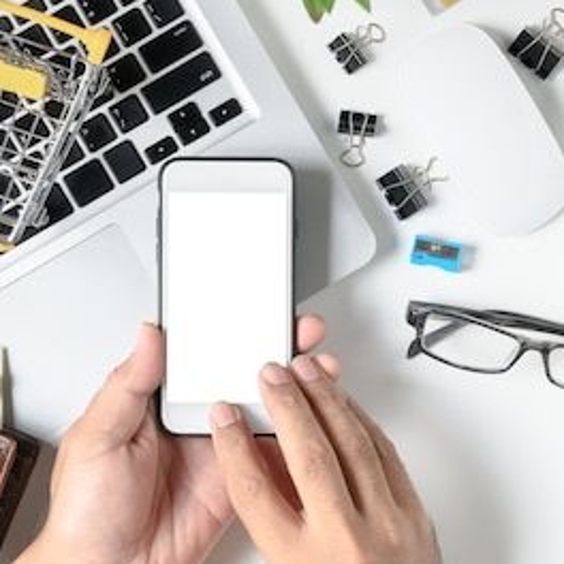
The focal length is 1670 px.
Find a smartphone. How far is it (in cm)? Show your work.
Position in the image: (225, 285)
Edges: (208, 432), (233, 159)
Size in the image = √((233 − 208)² + (432 − 159)²) = 274 px
Actual size ≈ 14.1 cm
Distance from the camera = focal length × actual size / size in the image = 1670 × 14.1 / 274 = 85.9 cm
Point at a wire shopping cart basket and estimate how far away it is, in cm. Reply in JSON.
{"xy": [3, 116], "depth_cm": 86.4}
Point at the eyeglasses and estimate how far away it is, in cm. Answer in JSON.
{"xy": [509, 347], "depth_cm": 89.0}
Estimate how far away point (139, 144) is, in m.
0.87
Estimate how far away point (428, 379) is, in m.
0.90
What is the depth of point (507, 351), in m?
0.89
